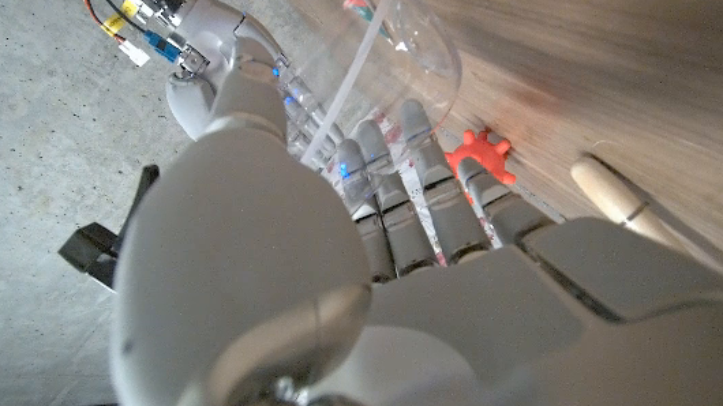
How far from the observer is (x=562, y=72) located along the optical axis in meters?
0.15

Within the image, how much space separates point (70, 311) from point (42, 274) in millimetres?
167

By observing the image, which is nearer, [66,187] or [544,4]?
[544,4]

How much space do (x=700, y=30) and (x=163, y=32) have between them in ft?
1.15

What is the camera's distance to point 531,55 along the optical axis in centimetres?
16.0

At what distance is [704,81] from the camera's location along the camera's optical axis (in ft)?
0.33

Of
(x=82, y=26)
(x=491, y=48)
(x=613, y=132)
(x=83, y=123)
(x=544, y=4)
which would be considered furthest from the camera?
(x=83, y=123)

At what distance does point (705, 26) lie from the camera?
0.292 feet

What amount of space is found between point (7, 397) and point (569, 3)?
65.55 inches

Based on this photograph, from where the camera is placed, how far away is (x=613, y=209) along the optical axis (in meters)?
0.17

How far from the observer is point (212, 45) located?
11.53 inches

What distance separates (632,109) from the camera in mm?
134

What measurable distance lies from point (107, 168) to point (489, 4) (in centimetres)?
92.7

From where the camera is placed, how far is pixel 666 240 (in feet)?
0.54

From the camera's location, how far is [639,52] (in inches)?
4.38

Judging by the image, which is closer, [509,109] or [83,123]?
[509,109]

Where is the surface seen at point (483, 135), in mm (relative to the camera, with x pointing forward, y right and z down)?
(294, 118, -60)

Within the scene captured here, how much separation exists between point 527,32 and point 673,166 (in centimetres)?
8.7

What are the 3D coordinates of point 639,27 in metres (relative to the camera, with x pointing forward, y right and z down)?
(0.105, 0.095, -0.055)

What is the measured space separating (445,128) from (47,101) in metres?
0.81

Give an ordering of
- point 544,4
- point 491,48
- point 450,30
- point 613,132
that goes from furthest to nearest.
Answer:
point 450,30 → point 491,48 → point 613,132 → point 544,4

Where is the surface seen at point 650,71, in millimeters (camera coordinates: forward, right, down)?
(114, 107, -45)

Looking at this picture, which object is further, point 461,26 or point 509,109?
point 509,109
